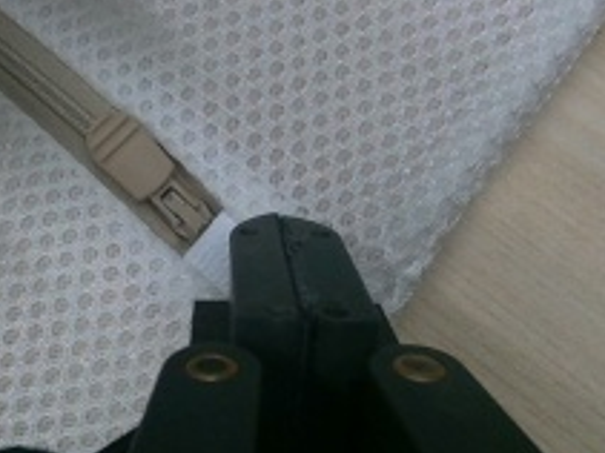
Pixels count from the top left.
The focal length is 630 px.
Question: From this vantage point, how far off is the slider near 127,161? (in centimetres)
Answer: 11.8 centimetres

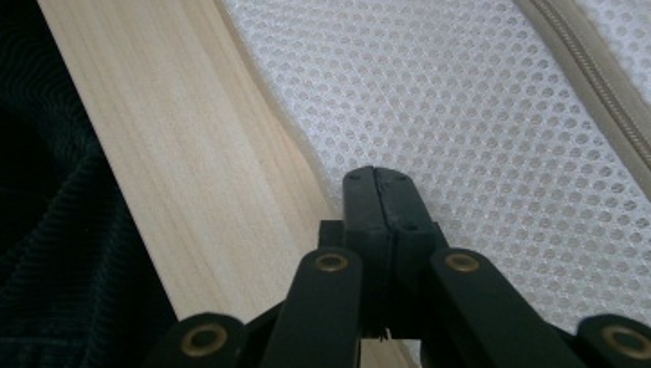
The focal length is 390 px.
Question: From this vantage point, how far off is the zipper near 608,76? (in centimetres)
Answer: 10.3 centimetres

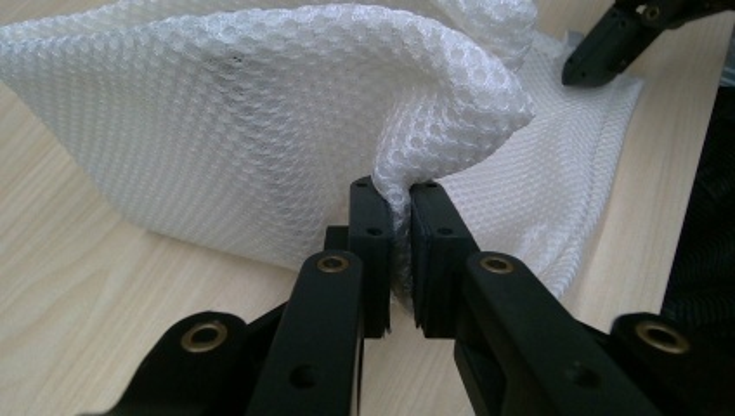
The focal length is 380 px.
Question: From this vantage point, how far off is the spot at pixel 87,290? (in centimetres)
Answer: 18.2 centimetres

